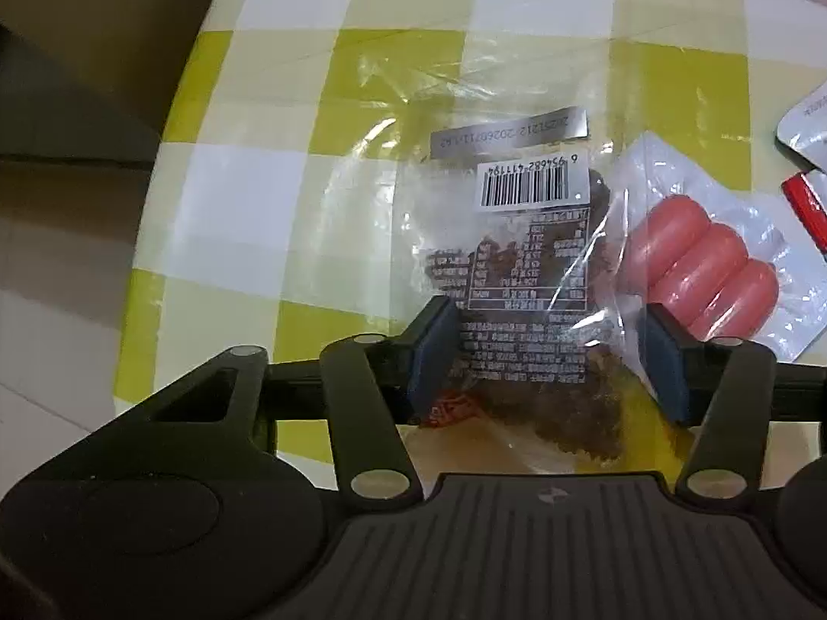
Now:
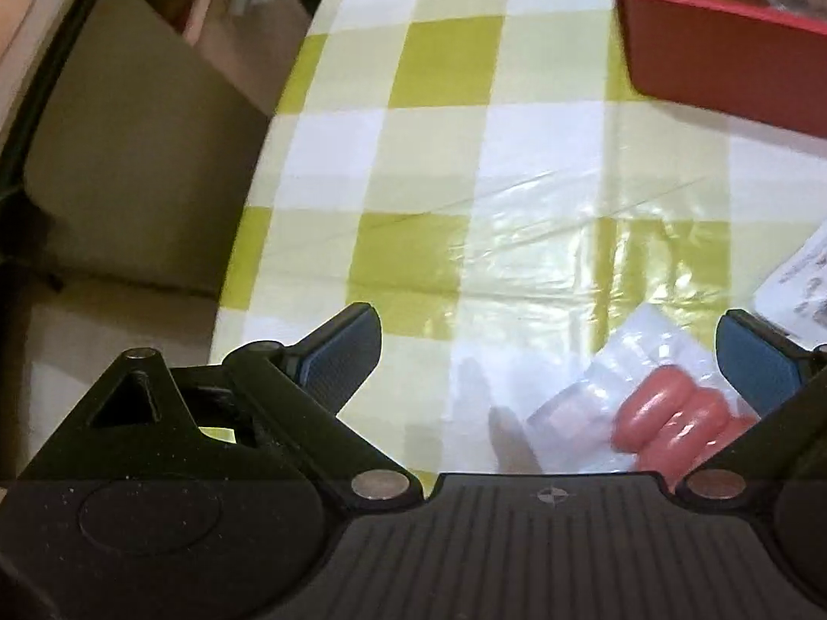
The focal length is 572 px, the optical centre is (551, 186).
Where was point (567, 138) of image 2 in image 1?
out of view
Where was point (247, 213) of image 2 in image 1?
[202, 38]
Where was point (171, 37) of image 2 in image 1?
out of view
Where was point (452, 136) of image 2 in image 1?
out of view
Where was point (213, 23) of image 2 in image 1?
out of view
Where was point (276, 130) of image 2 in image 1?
out of view
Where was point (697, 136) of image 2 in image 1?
out of view
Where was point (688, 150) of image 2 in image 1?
out of view
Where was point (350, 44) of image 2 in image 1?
out of view
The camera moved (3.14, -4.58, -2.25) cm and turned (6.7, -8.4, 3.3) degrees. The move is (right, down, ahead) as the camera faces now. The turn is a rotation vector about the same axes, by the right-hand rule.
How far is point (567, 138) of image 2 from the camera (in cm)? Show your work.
In image 1: out of view, so can't triangulate
Depth ≈ 24.9 cm
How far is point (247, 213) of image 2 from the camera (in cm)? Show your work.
In image 1: (202, 38)
Lens distortion: too large to triangulate
Depth ≈ 26.6 cm
